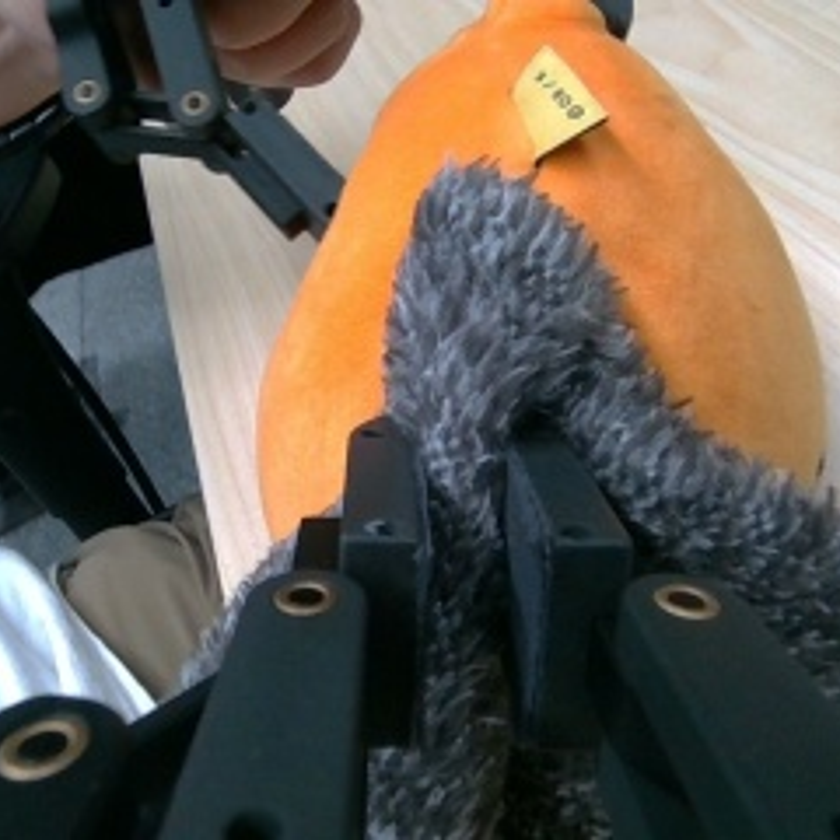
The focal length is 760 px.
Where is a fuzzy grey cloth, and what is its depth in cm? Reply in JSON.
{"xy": [512, 341], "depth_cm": 9.5}
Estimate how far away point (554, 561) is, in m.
0.070
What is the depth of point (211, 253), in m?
0.352
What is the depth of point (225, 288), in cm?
33.2
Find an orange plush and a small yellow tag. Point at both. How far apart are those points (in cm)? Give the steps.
Orange plush: at (645, 183), depth ≈ 12.8 cm
Small yellow tag: at (561, 113), depth ≈ 12.5 cm
Offset across the image ≈ 1.8 cm
Depth offset = 12.8 - 12.5 = 0.3 cm
Distance = √(offset across the image² + depth offset²) = √(1.8² + 0.3²) = 1.8 cm
